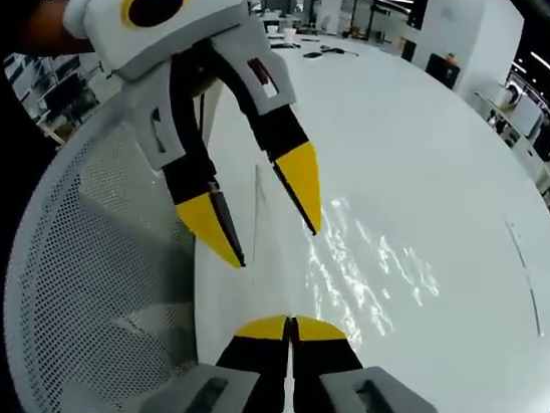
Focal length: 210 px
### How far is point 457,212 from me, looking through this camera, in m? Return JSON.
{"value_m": 0.253}

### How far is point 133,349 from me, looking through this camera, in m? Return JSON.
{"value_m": 0.121}

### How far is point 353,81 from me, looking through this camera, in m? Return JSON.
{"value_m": 0.534}

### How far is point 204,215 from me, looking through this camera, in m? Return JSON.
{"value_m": 0.109}

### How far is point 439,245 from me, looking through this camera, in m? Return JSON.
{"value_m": 0.220}

